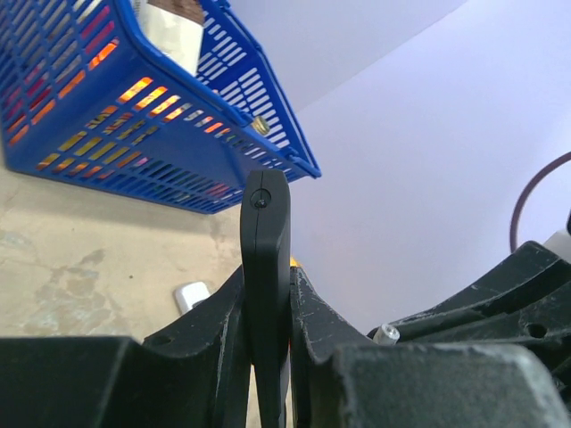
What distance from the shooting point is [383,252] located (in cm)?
81.8

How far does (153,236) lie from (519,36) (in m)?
0.868

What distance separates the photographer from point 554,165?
69.7cm

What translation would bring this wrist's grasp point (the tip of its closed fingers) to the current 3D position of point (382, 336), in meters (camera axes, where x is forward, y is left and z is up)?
(0.020, -0.053, -0.034)

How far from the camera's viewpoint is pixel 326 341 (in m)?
0.075

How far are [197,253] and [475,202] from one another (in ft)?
1.951

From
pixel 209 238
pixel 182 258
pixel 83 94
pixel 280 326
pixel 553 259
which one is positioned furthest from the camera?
pixel 209 238

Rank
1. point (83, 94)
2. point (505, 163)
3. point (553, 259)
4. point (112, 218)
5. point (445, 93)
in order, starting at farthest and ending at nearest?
point (445, 93), point (505, 163), point (112, 218), point (83, 94), point (553, 259)

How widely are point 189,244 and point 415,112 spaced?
62.1 centimetres

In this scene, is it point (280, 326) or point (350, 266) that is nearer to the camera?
point (280, 326)

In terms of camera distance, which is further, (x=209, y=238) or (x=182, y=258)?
(x=209, y=238)

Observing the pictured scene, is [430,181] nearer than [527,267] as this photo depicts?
No

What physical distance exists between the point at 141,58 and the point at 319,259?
694mm

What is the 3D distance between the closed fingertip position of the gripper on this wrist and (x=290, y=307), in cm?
4.1

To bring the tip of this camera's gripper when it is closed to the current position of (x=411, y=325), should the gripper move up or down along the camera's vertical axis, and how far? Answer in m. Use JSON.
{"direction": "down", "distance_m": 0.031}

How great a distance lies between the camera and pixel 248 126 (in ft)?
1.221

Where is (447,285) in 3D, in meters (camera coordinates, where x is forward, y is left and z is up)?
(0.754, -0.341, -0.150)

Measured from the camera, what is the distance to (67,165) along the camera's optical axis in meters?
0.345

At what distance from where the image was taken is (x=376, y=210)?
0.838m

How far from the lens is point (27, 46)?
1.055 feet

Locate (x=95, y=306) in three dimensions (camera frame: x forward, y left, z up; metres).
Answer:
(0.343, 0.194, -0.089)

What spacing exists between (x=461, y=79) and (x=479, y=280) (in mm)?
755

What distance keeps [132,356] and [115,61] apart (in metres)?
0.274

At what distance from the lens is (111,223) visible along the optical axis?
0.409 metres

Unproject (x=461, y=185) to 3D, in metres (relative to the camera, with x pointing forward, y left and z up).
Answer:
(0.770, -0.380, 0.069)

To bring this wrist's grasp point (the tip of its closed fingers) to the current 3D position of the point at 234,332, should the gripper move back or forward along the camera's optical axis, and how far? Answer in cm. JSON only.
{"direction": "back", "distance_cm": 5.5}

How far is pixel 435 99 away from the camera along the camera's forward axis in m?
0.819
